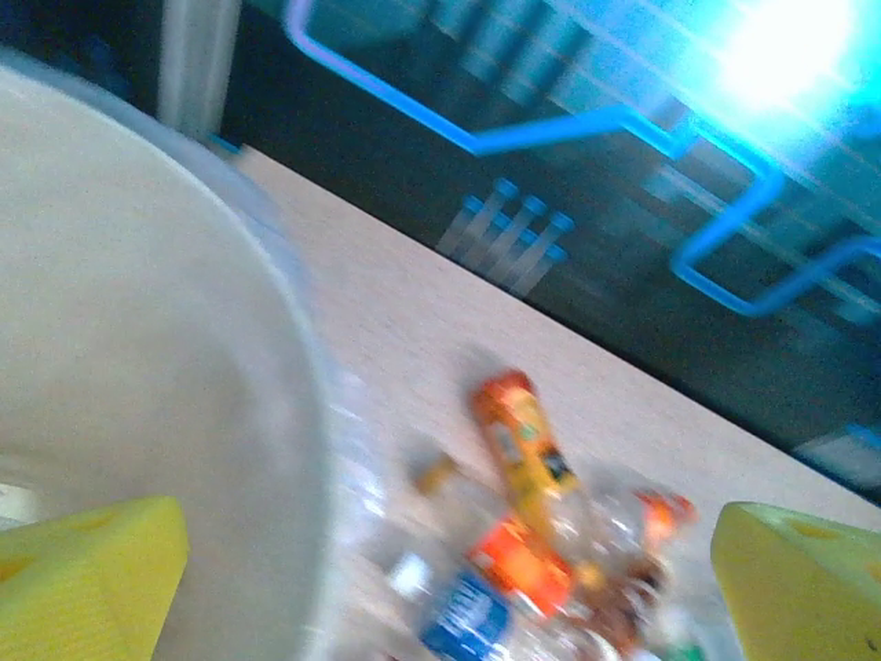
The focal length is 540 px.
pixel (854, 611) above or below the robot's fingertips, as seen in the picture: Below
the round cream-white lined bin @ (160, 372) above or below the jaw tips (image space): Above
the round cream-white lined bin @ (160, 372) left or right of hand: Left
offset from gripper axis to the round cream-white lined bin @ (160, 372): Left 11.2 cm; down 3.6 cm
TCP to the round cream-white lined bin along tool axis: 10.7 cm
